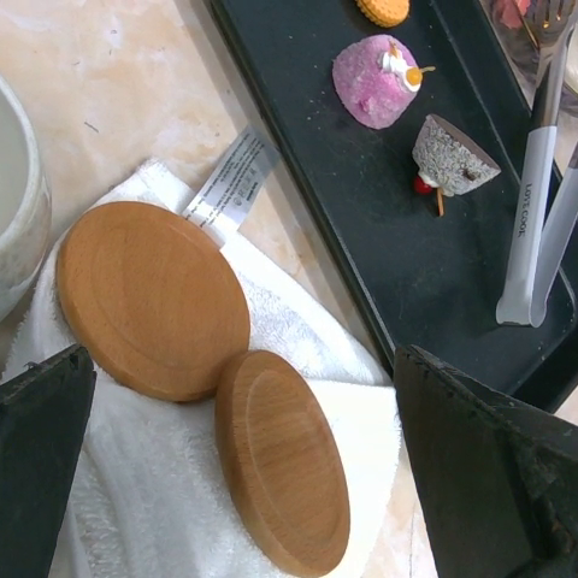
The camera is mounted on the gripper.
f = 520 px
1. If I rotate the picture 270 degrees clockwise, is the gripper below or above the pink sweet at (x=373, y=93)?
below
2. If you faced the camera, which of your ears, right or left, would be nearer to the tray at (x=419, y=261)?
left
